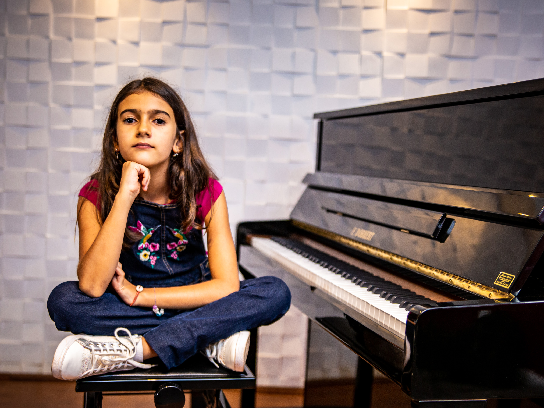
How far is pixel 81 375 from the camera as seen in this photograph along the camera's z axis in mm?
1051

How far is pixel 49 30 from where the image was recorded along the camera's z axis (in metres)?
2.43

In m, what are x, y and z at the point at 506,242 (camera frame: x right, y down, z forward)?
(0.52, 0.08, 1.04)

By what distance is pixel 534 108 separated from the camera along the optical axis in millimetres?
1098

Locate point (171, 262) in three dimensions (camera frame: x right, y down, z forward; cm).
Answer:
(-32, 18, 148)

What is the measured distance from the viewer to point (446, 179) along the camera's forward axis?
4.45ft

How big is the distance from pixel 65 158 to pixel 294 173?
122 cm

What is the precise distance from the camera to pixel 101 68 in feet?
8.04

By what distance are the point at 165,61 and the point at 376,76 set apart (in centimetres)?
113

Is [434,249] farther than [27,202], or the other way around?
[27,202]

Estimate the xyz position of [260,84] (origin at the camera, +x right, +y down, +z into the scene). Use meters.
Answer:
(-0.06, -0.63, 2.51)

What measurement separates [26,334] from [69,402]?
48 cm

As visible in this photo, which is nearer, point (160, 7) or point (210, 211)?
point (210, 211)

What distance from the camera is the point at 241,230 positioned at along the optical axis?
205 centimetres

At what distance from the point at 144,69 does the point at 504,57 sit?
6.35 feet

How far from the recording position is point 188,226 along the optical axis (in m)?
1.47

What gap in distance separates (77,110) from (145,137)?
4.20ft

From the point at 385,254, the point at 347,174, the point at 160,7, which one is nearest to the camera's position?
the point at 385,254

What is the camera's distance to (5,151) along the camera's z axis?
246 centimetres

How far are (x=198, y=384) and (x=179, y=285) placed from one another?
41cm

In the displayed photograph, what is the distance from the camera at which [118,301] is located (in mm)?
1261

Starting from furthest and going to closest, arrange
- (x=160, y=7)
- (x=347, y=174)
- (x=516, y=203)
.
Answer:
(x=160, y=7)
(x=347, y=174)
(x=516, y=203)
